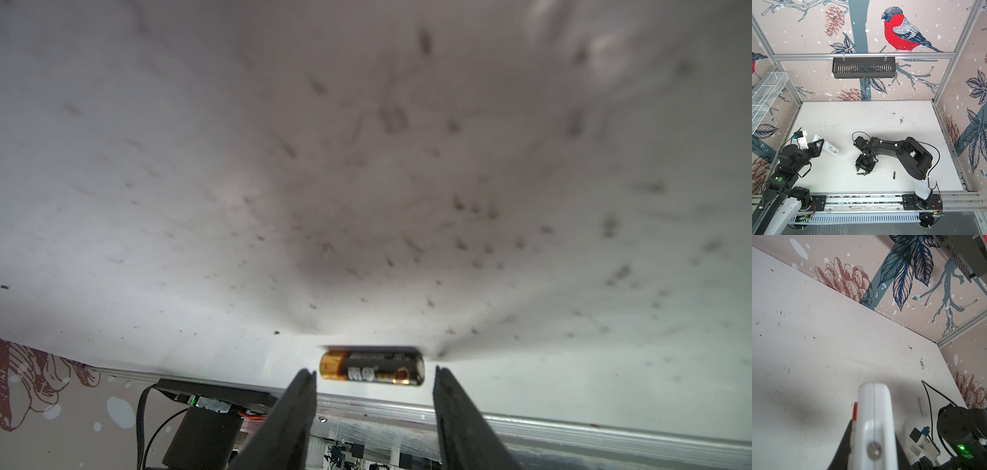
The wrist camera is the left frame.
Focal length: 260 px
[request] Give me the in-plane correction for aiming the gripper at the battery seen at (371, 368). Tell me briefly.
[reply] Adjust 0.0cm to the left and 0.1cm up.
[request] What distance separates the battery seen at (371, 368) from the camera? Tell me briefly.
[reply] Around 9.8cm.
